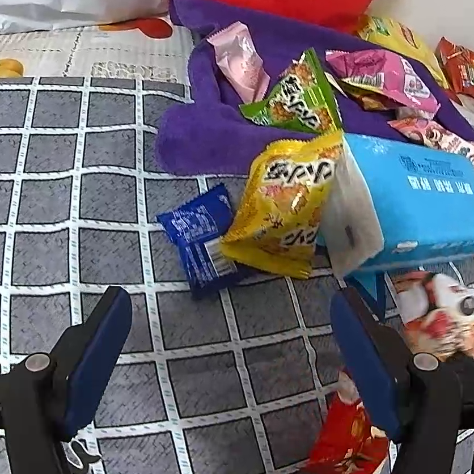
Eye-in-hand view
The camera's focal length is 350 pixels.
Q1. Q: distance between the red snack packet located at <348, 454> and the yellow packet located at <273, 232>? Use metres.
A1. Somewhere around 0.127 metres.

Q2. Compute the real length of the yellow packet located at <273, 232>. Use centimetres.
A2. I'd guess 8.1 centimetres.

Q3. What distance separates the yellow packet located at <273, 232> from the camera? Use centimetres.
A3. It's roughly 18.2 centimetres from the lens.

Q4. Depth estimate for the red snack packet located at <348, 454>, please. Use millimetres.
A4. Looks like 136 millimetres.

